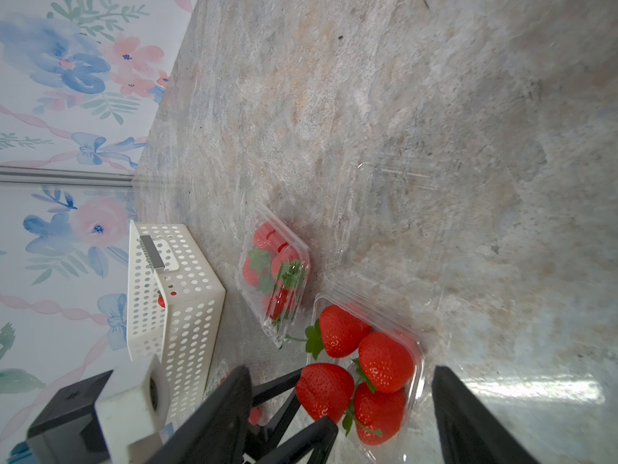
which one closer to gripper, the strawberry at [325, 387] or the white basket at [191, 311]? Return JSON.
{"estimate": "strawberry"}
